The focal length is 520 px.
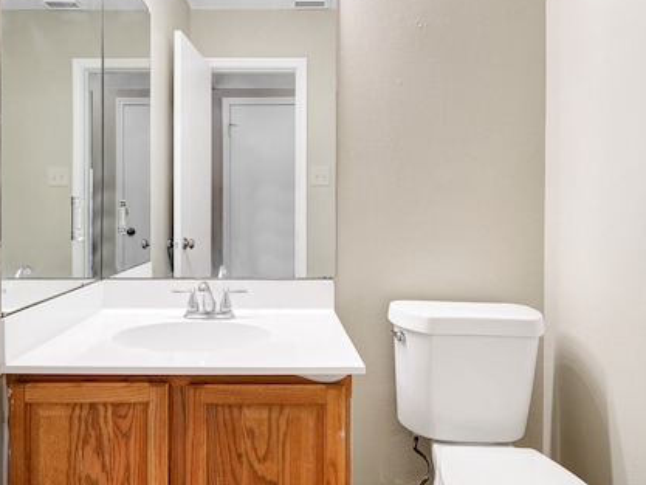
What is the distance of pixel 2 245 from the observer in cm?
111

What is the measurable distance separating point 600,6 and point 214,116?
1210 mm

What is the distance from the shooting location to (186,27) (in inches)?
66.8

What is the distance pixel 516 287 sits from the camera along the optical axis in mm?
1871

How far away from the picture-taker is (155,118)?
1.71 m

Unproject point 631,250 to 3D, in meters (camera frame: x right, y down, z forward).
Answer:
(0.81, 0.02, 1.49)

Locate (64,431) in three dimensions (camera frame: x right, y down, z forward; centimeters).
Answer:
(-58, 43, 115)

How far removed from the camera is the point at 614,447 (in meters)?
1.59

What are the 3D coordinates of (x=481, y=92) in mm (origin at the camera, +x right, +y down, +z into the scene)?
(528, -511, 1807)

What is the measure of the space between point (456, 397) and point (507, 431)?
0.63 feet

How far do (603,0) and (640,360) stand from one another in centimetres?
100

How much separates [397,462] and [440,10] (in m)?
1.53

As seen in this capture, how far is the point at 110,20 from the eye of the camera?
1.64 meters

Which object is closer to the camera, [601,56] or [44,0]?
[44,0]

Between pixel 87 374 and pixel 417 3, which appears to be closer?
pixel 87 374

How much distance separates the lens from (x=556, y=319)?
1.86 m

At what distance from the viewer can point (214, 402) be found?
119 centimetres

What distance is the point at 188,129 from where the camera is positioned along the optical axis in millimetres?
1736

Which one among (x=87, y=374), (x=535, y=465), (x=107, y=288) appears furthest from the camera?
(x=107, y=288)

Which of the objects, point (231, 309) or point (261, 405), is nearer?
point (261, 405)

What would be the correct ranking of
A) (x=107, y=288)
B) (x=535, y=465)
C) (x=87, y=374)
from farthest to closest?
1. (x=107, y=288)
2. (x=535, y=465)
3. (x=87, y=374)

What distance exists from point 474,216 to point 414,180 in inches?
9.3

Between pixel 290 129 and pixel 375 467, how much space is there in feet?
3.87
